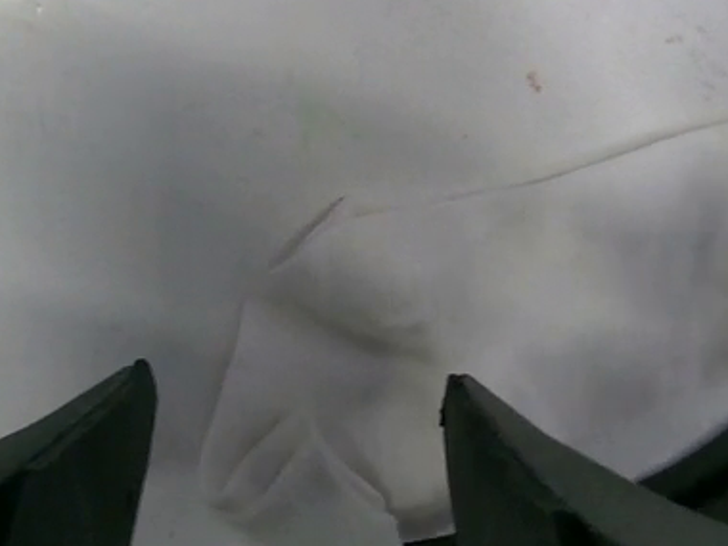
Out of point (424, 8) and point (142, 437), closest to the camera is point (142, 437).
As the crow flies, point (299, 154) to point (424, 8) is 1.8 in.
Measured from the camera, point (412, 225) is 7.8 in away.
